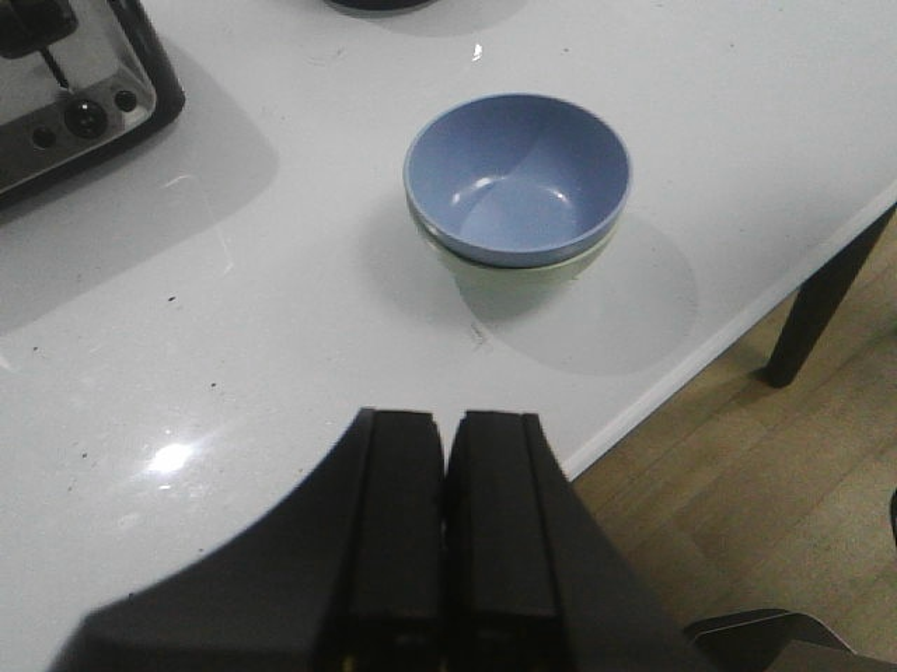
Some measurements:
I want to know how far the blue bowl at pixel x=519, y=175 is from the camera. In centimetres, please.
Around 46.7 centimetres.
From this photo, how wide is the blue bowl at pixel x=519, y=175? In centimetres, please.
Around 13.1 centimetres.
